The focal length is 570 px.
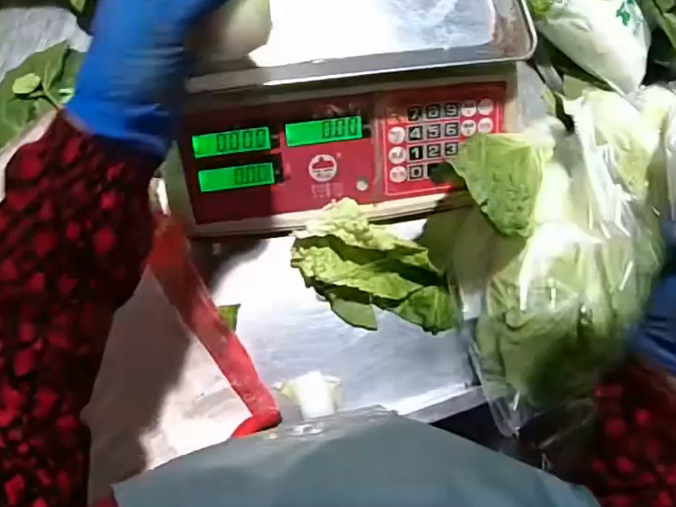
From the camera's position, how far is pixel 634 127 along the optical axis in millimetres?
453

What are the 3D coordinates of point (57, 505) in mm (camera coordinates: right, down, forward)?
(-140, 133, 240)

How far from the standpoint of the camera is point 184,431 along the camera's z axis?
1.521 feet

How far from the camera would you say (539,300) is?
0.459 meters

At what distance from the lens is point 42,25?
19.89 inches

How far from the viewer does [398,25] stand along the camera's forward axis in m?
0.437

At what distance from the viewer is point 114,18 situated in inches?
10.05

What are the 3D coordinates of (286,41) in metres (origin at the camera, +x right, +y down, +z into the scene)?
(-0.041, -0.171, 0.432)

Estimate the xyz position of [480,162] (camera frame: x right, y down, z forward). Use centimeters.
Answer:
(10.9, -6.7, 41.5)

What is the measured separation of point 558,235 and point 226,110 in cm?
30.1

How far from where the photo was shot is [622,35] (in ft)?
1.581

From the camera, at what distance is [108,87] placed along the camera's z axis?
24.8 centimetres

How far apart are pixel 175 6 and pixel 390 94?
24.5 cm

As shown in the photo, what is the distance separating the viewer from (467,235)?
50.8 cm
